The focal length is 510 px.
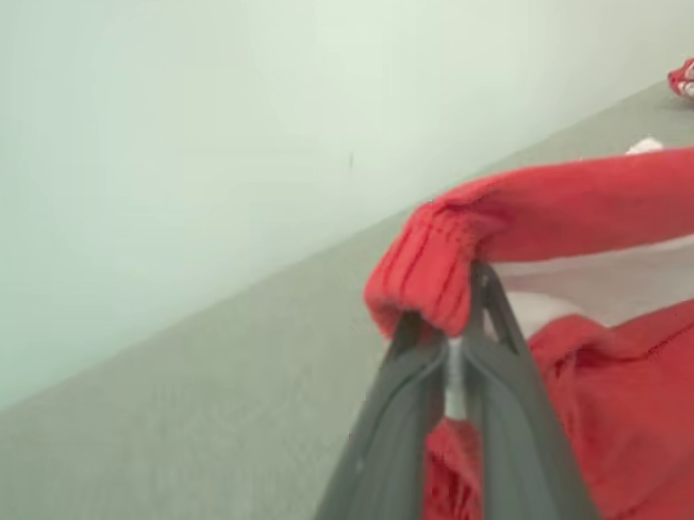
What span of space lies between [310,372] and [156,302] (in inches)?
11.06

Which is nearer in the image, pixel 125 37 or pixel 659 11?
pixel 125 37

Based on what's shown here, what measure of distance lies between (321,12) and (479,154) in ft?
0.84

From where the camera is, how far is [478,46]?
0.58 m

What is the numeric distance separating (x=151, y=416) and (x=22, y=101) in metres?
0.29

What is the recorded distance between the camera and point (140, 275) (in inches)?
21.13

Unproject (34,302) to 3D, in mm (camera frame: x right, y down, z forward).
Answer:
(-278, 39, 510)

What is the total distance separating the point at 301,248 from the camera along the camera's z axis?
1.929ft

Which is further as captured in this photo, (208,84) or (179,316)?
(179,316)

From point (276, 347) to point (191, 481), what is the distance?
105 mm

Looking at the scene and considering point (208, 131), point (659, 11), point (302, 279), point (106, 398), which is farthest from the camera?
point (659, 11)

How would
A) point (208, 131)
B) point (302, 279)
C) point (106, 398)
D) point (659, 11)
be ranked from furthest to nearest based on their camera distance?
point (659, 11), point (208, 131), point (302, 279), point (106, 398)

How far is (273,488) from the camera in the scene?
0.850ft

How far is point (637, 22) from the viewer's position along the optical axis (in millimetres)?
661

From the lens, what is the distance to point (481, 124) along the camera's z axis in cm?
62.4

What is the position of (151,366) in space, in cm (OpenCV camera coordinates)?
(-13.9, 7.7, 39.5)

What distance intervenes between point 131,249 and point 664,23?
77.5 centimetres

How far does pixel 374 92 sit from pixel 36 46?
0.30 metres

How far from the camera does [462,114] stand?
60.9 cm

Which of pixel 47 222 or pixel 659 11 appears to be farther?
pixel 659 11

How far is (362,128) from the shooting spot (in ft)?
1.86

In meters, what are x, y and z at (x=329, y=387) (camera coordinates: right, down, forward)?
(-0.009, 0.076, 0.308)

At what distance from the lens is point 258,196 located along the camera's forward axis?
55.2 cm
